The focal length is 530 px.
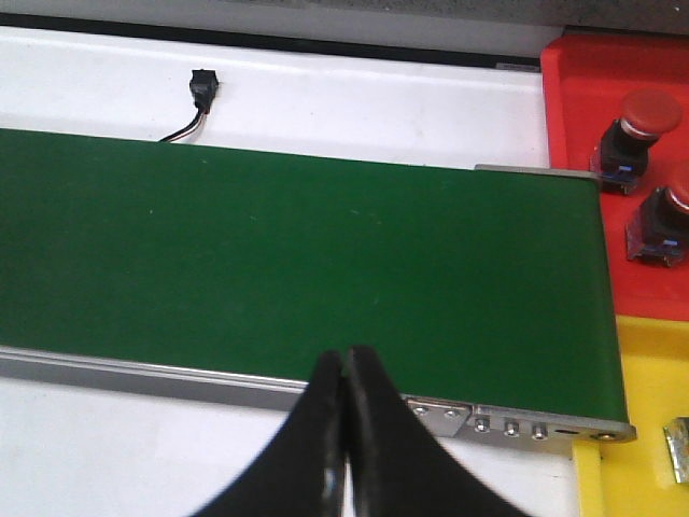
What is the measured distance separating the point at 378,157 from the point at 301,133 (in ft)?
0.23

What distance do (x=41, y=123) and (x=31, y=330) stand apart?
23.9cm

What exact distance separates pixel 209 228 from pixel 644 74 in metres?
0.38

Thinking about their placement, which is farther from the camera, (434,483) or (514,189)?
(514,189)

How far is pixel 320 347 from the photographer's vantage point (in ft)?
0.92

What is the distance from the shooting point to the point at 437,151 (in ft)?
1.42

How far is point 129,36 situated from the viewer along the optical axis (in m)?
0.51

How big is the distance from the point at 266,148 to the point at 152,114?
0.11 m

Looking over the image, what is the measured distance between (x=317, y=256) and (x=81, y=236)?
0.14 m

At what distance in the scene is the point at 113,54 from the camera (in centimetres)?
49.3

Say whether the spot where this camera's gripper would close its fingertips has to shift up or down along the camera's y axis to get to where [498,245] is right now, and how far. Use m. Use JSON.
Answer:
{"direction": "up", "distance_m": 0.033}

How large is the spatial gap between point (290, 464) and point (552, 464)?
0.953 ft

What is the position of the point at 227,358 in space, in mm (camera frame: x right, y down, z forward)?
(-64, 59, 280)

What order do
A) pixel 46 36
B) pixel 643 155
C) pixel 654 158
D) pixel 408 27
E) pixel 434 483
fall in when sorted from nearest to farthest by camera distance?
1. pixel 434 483
2. pixel 643 155
3. pixel 654 158
4. pixel 408 27
5. pixel 46 36

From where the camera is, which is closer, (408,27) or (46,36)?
(408,27)

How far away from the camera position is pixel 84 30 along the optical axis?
0.51m

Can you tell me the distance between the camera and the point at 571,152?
42.4cm

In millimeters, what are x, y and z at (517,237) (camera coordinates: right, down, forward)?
(99, -6, 310)

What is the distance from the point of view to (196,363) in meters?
0.28

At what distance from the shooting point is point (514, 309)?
0.29 meters

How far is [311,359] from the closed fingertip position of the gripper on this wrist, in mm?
165

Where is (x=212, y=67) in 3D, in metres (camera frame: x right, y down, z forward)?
(-0.124, -0.164, 0.483)

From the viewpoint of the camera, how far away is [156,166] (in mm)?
340

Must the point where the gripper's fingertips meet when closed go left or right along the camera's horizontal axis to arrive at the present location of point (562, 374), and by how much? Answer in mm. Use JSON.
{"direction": "right", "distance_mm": 109}

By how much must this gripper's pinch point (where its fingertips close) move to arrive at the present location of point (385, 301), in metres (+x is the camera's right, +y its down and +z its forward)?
(0.020, -0.002, 0.176)

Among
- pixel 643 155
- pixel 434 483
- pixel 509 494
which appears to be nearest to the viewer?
pixel 434 483

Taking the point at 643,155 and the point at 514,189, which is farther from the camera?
the point at 643,155
